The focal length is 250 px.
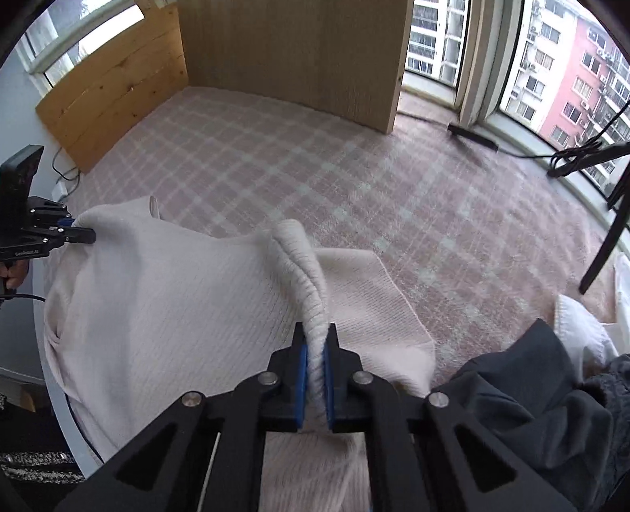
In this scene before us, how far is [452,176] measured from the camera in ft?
0.74

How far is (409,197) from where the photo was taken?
22.1 cm

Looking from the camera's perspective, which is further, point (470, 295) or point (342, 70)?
point (342, 70)

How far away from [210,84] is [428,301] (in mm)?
559

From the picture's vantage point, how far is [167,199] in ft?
0.88

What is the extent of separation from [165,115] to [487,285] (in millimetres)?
611

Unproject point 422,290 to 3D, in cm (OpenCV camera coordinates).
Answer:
(8.5, 2.6, 18.2)

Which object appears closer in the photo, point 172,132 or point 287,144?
point 287,144

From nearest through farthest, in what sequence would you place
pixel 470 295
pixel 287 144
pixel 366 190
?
pixel 470 295 < pixel 366 190 < pixel 287 144

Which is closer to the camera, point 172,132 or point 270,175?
point 270,175

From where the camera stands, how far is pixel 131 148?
366mm

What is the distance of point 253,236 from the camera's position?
221 mm

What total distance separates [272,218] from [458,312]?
18.3 centimetres

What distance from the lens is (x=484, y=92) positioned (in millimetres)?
213

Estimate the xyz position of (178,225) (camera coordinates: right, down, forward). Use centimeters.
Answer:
(-15.1, -3.5, 24.4)

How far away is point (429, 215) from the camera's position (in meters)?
0.21

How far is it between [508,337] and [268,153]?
309 mm

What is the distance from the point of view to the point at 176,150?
0.32m

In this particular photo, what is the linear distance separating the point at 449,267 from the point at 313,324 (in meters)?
0.14

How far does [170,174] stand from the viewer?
0.29m

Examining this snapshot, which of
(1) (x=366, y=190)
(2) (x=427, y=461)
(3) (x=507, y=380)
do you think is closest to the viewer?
(2) (x=427, y=461)

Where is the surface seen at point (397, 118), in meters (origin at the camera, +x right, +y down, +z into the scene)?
(0.107, -0.181, 0.277)

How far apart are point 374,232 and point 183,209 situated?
0.21 meters
